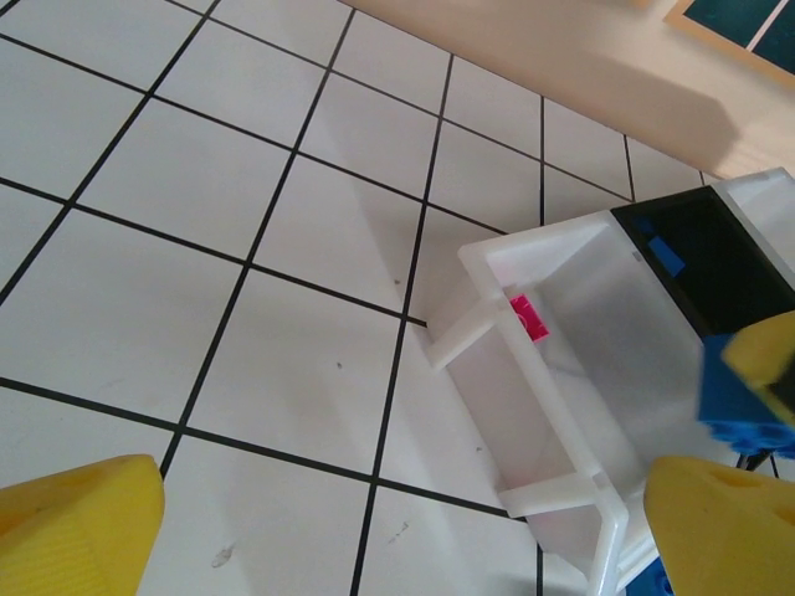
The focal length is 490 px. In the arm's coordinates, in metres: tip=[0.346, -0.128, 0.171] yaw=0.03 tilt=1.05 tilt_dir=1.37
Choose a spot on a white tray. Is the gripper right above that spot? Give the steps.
White tray: pixel (534, 235)
Spot straight below the gripper: (266, 547)
Offset right in the picture: about 0.111 m
Offset up in the picture: about 0.151 m
Picture right, in the arm's axes = (cos(yaw), sin(yaw)) = (cos(0.03), sin(0.03)) = (1.000, 0.030)
Picture up, in the arm's axes = (-sin(yaw), cos(yaw)) = (-0.030, 1.000)
Move = offset right * picture right + offset up * picture up = 0.111 * (1.000, 0.030) + 0.151 * (-0.030, 1.000) = (0.106, 0.154) m
Target = tip + move = (0.346, -0.128) + (0.106, 0.154) = (0.452, 0.026) m
Length of the move = sqrt(0.106^2 + 0.154^2) = 0.187 m
Lined up (within 0.02 m)? 0.187 >= 0.02, so no
